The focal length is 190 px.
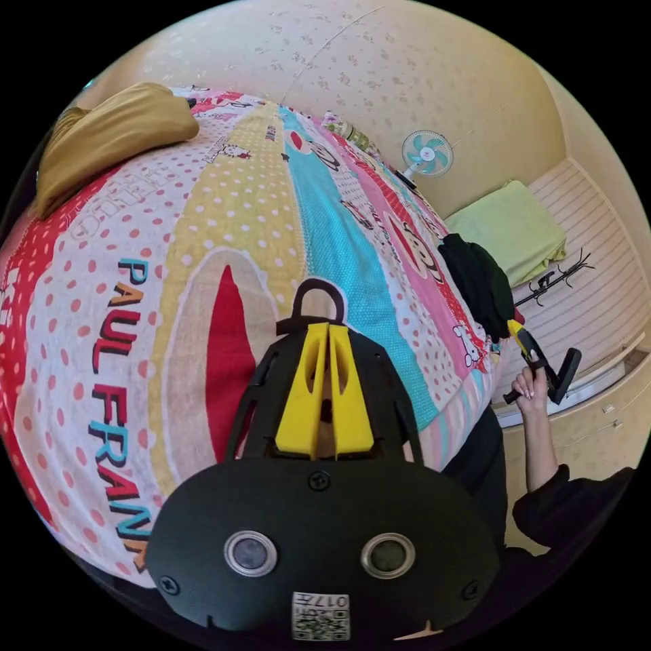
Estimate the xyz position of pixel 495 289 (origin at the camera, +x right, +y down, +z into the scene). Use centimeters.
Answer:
(60.7, -15.3, 53.3)

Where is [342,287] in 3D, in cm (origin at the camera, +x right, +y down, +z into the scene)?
(1.4, -4.7, 20.1)

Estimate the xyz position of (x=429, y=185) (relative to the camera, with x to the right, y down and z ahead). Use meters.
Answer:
(0.999, -1.455, 1.420)

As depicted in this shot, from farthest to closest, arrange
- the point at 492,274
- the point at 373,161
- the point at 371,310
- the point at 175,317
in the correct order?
1. the point at 373,161
2. the point at 492,274
3. the point at 371,310
4. the point at 175,317

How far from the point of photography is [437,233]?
80.3 centimetres

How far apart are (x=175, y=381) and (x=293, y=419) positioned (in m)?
0.069

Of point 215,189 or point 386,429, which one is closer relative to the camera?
point 386,429

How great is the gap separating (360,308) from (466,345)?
1.031 ft

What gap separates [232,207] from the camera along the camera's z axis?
154 mm

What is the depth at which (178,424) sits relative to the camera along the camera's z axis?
0.237ft

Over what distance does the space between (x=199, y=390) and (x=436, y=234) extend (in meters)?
1.034

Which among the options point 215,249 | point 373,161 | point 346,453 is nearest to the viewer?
point 346,453

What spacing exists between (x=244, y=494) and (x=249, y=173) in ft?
1.033

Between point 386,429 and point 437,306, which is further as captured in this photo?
point 437,306

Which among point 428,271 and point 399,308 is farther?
point 428,271

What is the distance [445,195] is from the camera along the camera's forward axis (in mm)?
1531

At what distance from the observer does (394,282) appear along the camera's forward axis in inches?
10.12

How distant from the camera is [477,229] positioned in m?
1.592

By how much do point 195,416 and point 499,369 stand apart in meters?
0.833

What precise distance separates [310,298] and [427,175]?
5.507 ft

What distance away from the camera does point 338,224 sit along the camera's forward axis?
0.244 m

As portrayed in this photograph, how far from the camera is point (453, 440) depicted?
21.2 cm

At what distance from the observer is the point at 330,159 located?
42.4 centimetres
